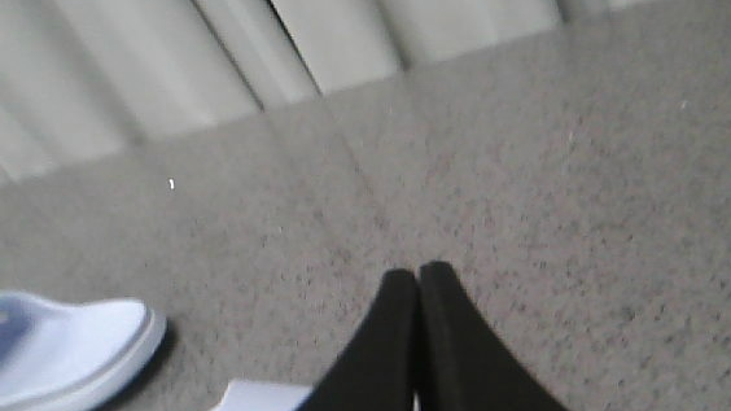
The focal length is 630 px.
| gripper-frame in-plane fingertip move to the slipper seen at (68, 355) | Left 20 centimetres and down 18 centimetres. |
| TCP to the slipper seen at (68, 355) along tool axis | 21 centimetres. |
